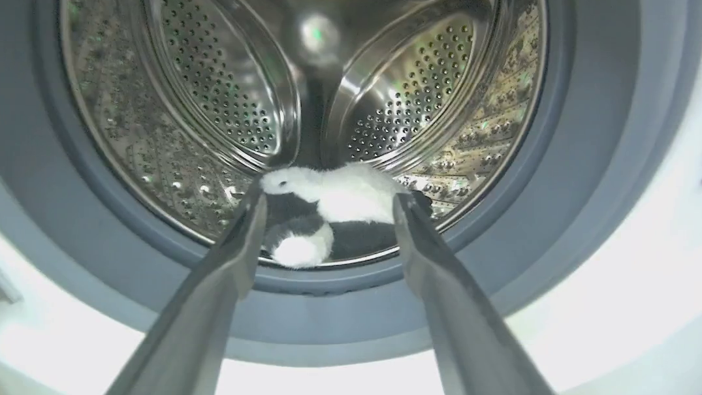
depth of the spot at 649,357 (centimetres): 21
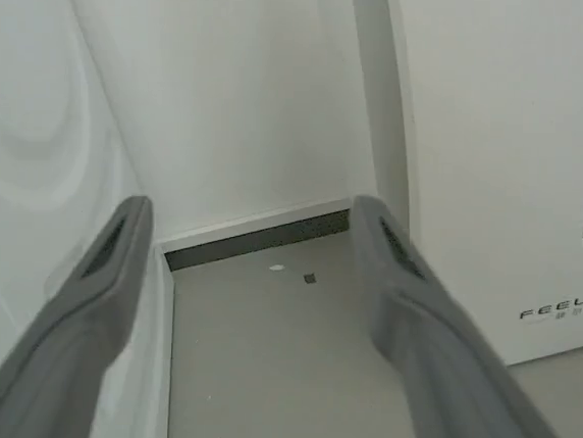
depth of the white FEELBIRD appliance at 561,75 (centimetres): 40
